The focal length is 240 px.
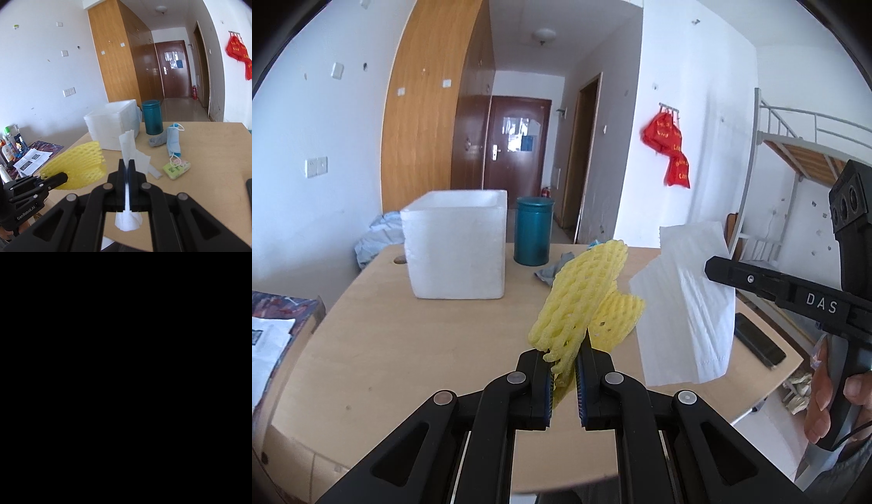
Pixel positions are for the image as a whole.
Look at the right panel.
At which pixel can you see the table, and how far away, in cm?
(380,329), 28.2 cm

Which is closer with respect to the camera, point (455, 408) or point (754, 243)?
point (455, 408)

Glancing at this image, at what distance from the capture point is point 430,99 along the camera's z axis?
1145mm

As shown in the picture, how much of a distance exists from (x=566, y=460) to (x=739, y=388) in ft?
0.91

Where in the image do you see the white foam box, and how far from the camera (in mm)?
(457, 244), 340 mm

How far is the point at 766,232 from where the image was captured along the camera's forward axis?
1763mm

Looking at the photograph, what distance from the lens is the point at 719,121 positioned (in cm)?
154.7

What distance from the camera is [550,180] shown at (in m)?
4.05

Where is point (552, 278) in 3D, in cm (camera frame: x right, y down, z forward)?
(-2.2, 1.7, 46.7)

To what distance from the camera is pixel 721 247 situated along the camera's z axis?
15.1cm

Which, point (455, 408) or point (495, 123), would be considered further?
point (495, 123)

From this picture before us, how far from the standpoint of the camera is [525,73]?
3031 millimetres

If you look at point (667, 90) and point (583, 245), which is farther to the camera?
point (667, 90)

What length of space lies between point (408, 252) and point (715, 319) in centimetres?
40.8

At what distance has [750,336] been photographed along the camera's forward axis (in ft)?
1.15

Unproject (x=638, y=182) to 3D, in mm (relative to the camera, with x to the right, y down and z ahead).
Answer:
(585, -671, 1700)

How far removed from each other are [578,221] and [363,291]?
7.932ft

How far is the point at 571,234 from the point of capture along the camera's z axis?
312.4cm

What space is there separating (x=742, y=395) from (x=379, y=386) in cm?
49.5
